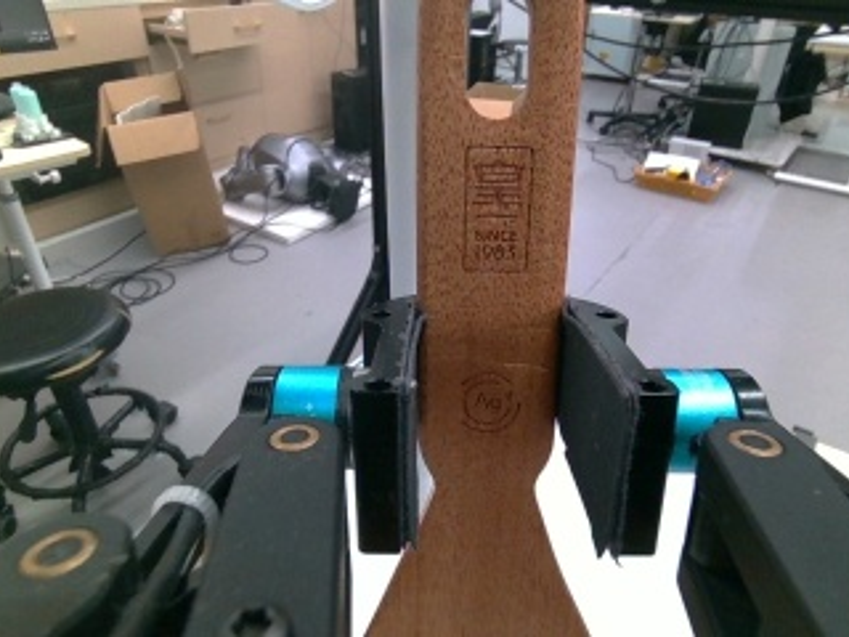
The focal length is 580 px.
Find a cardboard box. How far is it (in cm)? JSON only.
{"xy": [157, 141], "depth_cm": 188.8}
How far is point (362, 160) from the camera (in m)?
2.93
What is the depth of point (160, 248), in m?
2.19
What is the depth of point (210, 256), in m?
2.22
